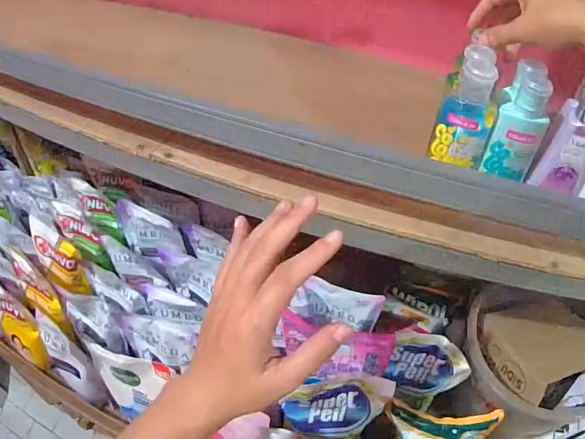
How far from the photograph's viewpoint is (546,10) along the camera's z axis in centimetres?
27.2

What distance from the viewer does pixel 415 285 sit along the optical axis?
791 millimetres

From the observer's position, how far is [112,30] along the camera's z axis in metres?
0.582

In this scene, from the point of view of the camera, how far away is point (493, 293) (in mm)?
622
